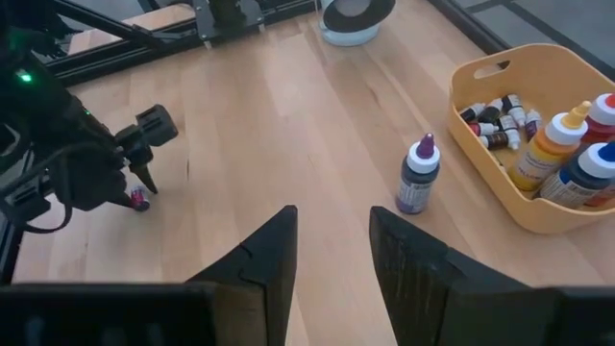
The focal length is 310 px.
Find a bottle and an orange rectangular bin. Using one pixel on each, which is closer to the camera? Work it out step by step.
Bottle: at (553, 143), depth ≈ 28.8 cm
Orange rectangular bin: at (553, 81), depth ≈ 37.3 cm
Depths: 28.8 < 37.3
Closer to the camera: bottle
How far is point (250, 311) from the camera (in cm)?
5.3
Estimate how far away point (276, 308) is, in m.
0.07
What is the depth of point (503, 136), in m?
0.37
